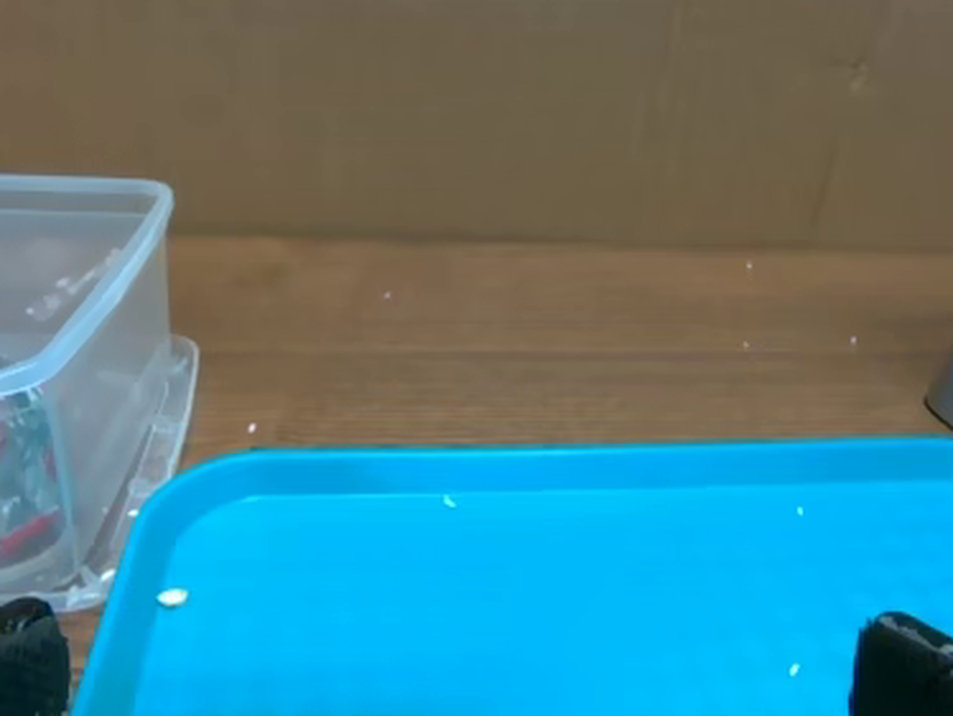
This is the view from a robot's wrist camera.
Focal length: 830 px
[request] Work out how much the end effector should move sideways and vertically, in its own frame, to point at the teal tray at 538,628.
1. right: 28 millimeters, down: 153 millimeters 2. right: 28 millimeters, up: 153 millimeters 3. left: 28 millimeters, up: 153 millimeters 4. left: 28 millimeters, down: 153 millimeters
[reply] 1. right: 28 millimeters, down: 153 millimeters
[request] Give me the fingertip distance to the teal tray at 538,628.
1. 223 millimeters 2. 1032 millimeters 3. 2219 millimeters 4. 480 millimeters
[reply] 1. 223 millimeters
